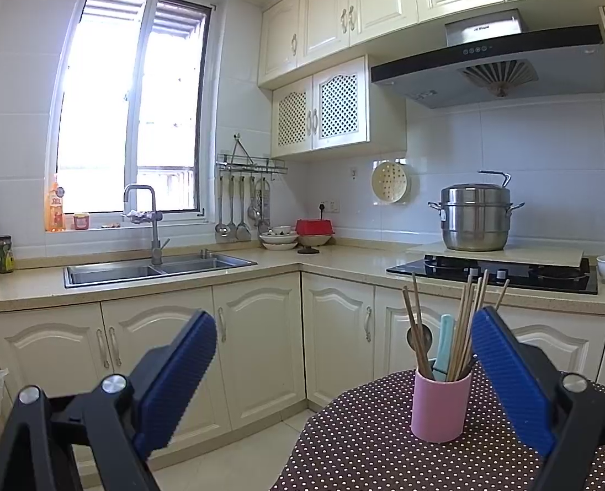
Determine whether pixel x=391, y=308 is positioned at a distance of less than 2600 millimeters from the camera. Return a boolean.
True

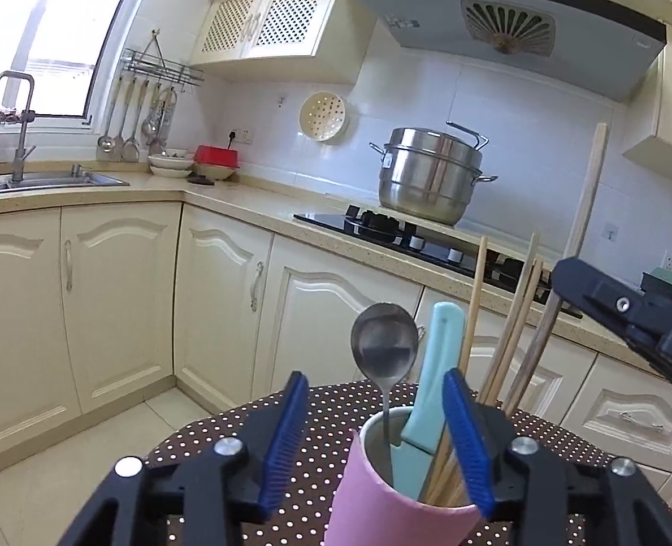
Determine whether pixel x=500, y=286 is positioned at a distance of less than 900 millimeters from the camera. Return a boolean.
True

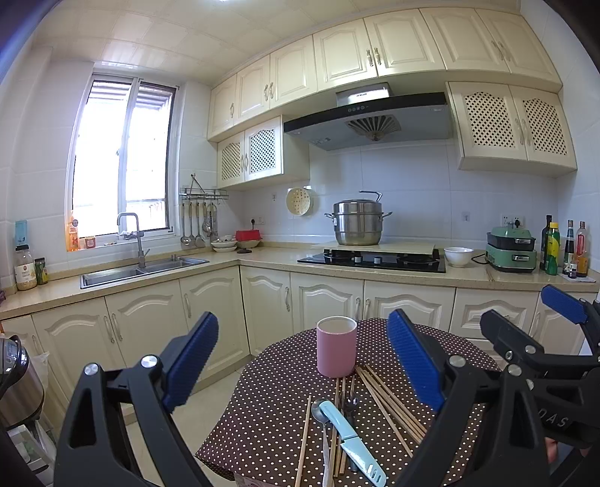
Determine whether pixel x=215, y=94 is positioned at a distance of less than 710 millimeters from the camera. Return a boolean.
False

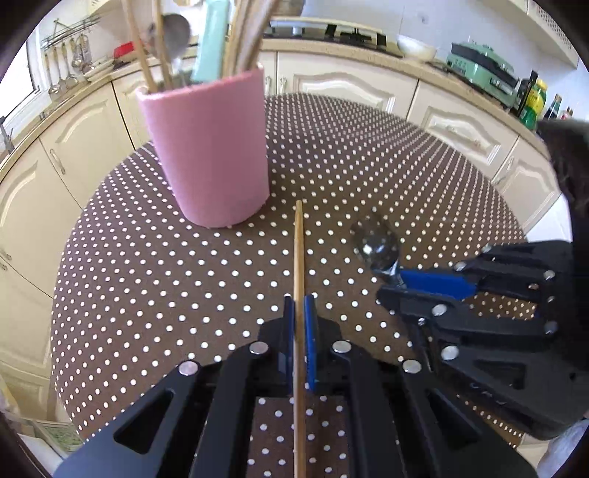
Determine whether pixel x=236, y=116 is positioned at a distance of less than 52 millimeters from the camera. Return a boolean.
False

